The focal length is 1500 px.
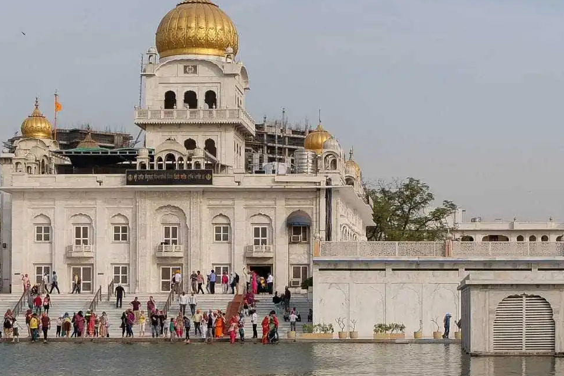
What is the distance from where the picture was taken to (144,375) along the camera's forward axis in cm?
3298

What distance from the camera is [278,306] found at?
68326mm

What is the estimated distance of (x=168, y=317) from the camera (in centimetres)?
6543

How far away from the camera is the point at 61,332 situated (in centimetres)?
5888

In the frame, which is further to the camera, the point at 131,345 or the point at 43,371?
the point at 131,345

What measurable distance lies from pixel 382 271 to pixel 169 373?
3084cm

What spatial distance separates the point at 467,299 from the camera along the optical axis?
1677 inches

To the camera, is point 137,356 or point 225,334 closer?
point 137,356

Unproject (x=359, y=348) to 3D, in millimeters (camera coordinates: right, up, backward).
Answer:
(2605, -5381, -50420)

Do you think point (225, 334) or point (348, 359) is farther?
point (225, 334)

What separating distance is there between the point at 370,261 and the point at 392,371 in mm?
29474

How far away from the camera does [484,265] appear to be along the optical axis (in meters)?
63.0

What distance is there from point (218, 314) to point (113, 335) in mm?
4359

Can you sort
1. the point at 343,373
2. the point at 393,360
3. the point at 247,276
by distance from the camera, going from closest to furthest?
the point at 343,373 < the point at 393,360 < the point at 247,276

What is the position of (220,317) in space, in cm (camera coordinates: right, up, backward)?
(-235, -494, -5760)

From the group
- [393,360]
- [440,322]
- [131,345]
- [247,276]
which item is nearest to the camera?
[393,360]

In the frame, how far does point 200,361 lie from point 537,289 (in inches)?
368

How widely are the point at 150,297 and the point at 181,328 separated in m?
12.4

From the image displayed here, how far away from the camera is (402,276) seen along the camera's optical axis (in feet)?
208

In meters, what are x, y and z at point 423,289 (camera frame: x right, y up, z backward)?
(5.93, -4.27, -62.85)

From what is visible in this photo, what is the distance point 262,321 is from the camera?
2354 inches

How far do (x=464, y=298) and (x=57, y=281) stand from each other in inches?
1583

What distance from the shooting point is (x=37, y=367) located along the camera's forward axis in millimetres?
36633
